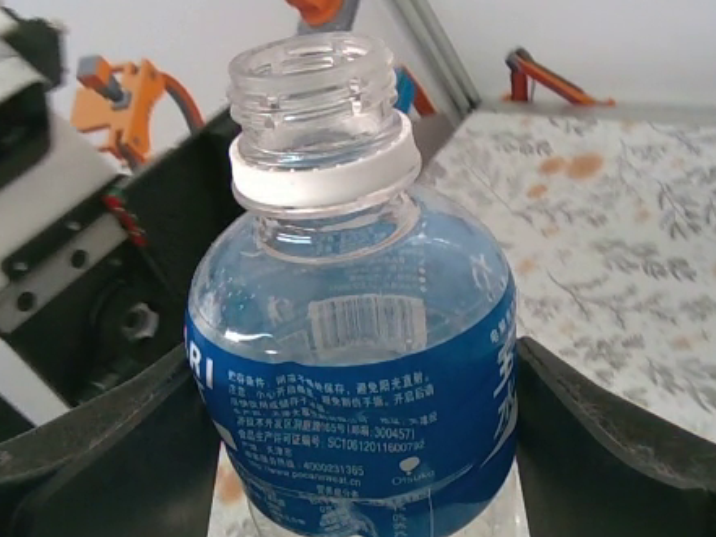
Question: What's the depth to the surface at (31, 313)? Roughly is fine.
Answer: 198 mm.

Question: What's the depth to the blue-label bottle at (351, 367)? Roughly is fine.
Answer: 98 mm.

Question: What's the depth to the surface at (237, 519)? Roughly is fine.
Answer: 624 mm.

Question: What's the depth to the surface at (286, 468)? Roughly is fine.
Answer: 109 mm.

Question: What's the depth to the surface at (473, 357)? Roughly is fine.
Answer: 104 mm.

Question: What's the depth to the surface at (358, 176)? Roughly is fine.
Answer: 101 mm.

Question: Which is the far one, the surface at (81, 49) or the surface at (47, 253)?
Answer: The surface at (81, 49).

